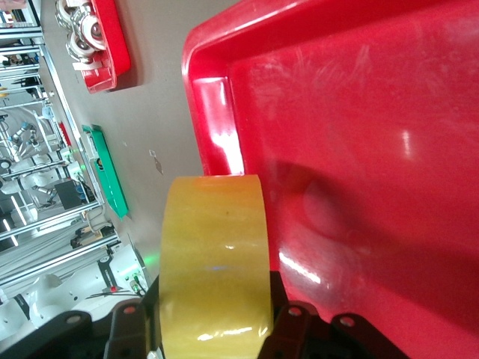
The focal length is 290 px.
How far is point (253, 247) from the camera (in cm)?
12.6
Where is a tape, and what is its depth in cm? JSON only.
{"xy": [217, 254], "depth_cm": 12.4}
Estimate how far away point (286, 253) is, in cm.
24.5
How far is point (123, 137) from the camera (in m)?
0.643
